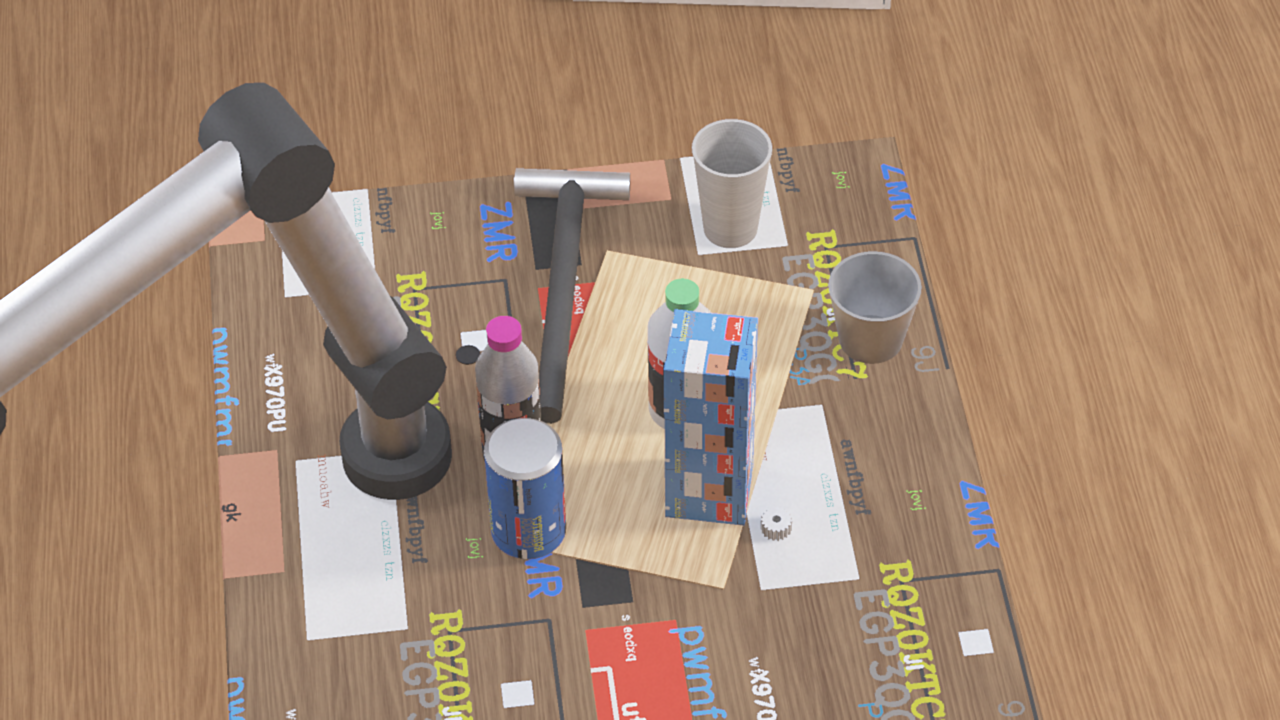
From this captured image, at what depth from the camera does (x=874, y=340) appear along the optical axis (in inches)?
103.74

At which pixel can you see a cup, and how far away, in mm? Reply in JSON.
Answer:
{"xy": [873, 304], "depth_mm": 2695}

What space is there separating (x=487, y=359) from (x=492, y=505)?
12.5cm

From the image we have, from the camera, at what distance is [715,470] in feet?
8.189

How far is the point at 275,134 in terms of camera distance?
2201 mm

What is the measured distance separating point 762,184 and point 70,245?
1468mm

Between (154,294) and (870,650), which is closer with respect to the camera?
(870,650)

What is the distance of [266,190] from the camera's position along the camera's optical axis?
2206mm

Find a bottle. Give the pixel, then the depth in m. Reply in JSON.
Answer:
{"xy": [506, 378], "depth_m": 2.494}

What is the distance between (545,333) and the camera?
8.757 feet

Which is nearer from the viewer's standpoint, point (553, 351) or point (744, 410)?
point (744, 410)

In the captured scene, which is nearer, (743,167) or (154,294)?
(743,167)

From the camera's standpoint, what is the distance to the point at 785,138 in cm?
399.7

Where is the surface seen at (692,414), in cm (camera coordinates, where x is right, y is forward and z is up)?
(4.4, 244.1, -4.6)

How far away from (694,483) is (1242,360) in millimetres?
1424

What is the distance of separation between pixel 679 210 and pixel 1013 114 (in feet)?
4.363

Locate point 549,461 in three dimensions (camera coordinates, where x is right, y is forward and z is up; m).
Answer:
(-0.076, 2.446, -0.085)

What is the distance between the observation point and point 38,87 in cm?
407.7

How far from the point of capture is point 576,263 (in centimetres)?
273.0
